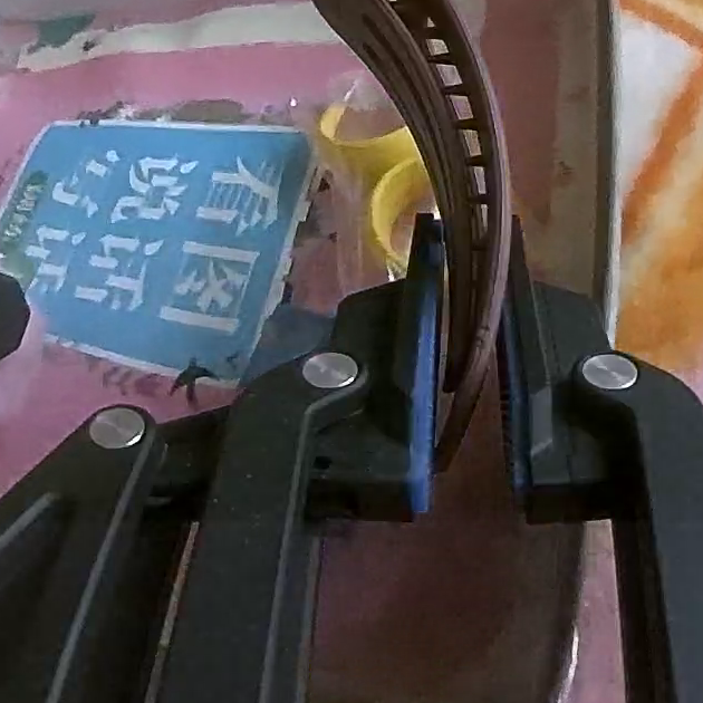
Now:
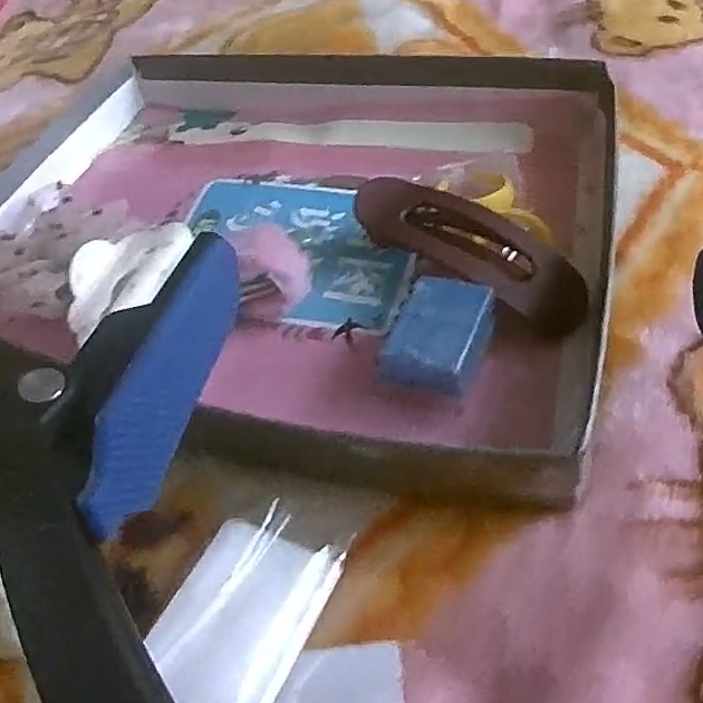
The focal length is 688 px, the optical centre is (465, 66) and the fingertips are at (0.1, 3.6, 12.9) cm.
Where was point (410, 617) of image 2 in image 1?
out of view
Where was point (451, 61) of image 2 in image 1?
out of view
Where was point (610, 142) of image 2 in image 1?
[604, 12]
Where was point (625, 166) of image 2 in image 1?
[631, 52]
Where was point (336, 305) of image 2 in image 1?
[176, 332]
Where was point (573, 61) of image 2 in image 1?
out of view
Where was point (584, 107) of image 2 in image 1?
out of view
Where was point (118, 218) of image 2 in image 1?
out of view
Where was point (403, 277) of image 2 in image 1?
[274, 276]
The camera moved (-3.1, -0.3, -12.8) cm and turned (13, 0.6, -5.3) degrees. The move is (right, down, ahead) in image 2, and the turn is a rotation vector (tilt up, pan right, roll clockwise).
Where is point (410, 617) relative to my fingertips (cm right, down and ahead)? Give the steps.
In image 1: out of view, so can't triangulate
Depth ≈ 15.2 cm
Right of the camera ≈ -1.6 cm
Down from the camera ≈ 16.1 cm
From the fingertips = (right, down, depth) − fingertips = (-1.6, 16.1, 15.2) − (0.1, 3.6, 12.9) = (-1.7, 12.5, 2.3) cm
Between the fingers? no
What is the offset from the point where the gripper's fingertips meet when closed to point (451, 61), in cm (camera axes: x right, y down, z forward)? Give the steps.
In image 1: out of view, so can't triangulate
Depth ≈ 37.6 cm
Right of the camera = (x − centre x) × depth ÷ focal length = (451 − 465) × 37.6 ÷ 688 = -0.8 cm
Down from the camera = (y − centre y) × depth ÷ focal length = (61 − 66) × 37.6 ÷ 688 = -0.3 cm
From the fingertips = (right, down, depth) − fingertips = (-0.8, -0.3, 37.6) − (0.1, 3.6, 12.9) = (-0.9, -3.9, 24.7) cm
Between the fingers? no
